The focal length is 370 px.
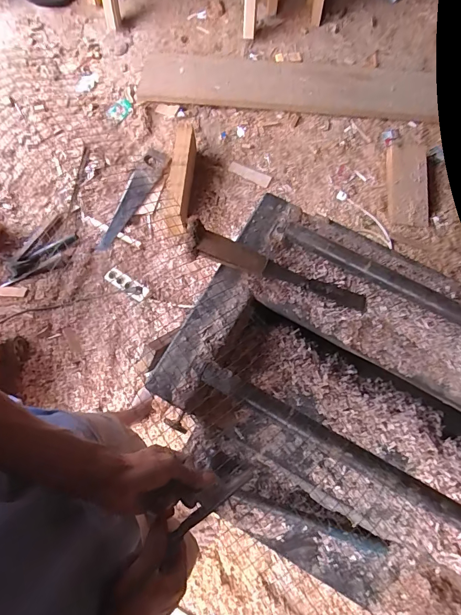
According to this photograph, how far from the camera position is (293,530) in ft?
2.090

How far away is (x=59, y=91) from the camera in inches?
76.82

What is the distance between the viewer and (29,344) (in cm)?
134.1

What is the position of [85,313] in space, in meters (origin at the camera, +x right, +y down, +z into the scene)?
(-0.555, 0.021, 1.402)

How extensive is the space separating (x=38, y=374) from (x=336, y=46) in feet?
6.738

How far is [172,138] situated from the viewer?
67.83 inches

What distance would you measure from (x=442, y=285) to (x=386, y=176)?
1188 millimetres

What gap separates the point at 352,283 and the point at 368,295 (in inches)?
1.25

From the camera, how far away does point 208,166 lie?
1.670m

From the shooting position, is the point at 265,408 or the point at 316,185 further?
the point at 316,185

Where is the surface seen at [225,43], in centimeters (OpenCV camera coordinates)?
(-2.6, -136.5, 189.3)

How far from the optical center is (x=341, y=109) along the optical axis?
66.99 inches

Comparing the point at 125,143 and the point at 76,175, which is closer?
the point at 76,175

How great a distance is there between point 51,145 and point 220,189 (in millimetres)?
833

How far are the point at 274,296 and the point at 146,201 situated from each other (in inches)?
44.98

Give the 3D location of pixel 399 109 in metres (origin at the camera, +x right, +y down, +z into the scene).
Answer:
(0.790, -0.925, 1.711)

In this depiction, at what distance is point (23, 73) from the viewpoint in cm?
193.6

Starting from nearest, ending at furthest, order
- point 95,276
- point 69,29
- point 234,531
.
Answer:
point 234,531 → point 95,276 → point 69,29

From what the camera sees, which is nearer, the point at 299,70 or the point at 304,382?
the point at 304,382

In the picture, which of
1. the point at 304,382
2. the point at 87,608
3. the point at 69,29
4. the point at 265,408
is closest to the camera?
the point at 87,608

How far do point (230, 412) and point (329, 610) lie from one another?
0.879 meters

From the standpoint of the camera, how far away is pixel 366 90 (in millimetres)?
1724

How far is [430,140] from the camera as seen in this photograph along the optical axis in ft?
5.493
